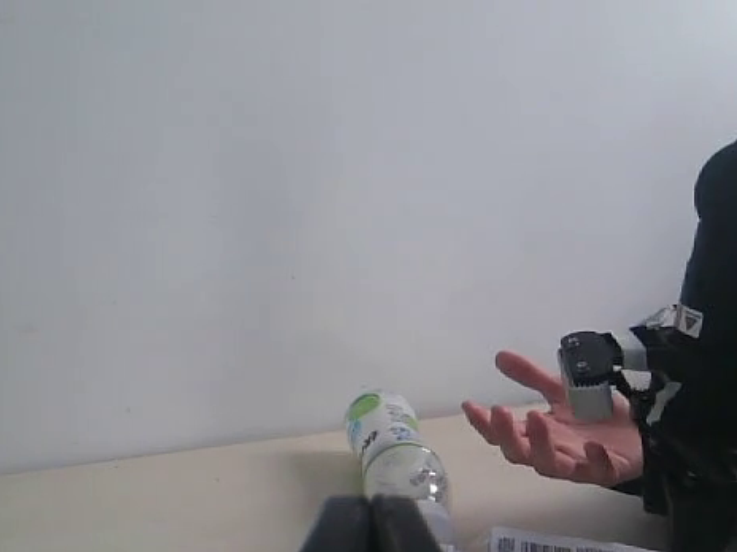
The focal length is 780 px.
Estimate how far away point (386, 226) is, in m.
0.758
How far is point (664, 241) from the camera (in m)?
0.925
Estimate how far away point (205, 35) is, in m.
0.627
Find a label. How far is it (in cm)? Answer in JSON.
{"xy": [380, 416], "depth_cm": 69.2}
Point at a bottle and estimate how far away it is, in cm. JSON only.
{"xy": [401, 467], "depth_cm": 60.2}
